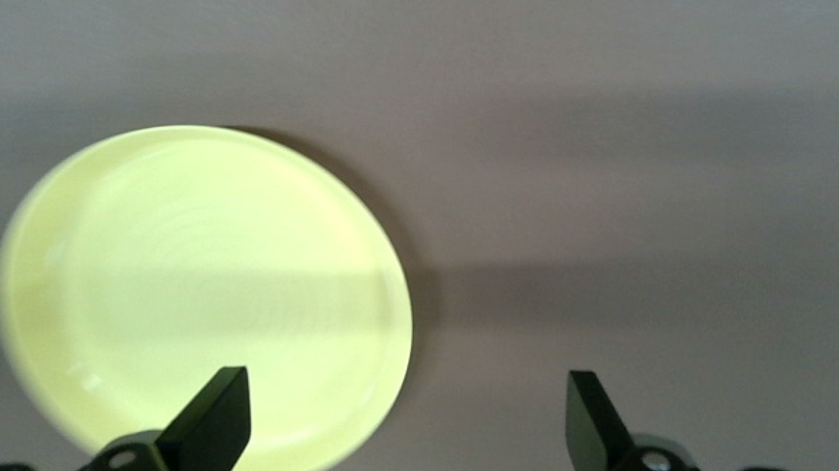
Query: Give the fingertip-relative position of the yellow plate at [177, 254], gripper frame.
(a) right by 11 centimeters, up by 2 centimeters, forward by 9 centimeters (b) left by 11 centimeters, up by 2 centimeters, forward by 9 centimeters
Result: b
